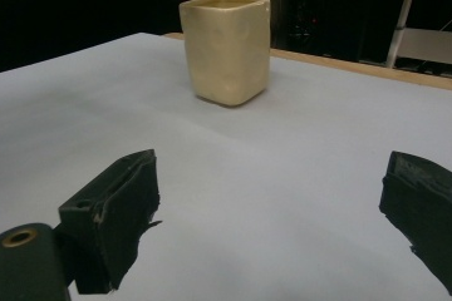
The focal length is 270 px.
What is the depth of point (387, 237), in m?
0.18
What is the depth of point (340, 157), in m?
0.25
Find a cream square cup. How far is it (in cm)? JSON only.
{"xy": [225, 24], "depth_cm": 27.0}
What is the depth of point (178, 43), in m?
0.57
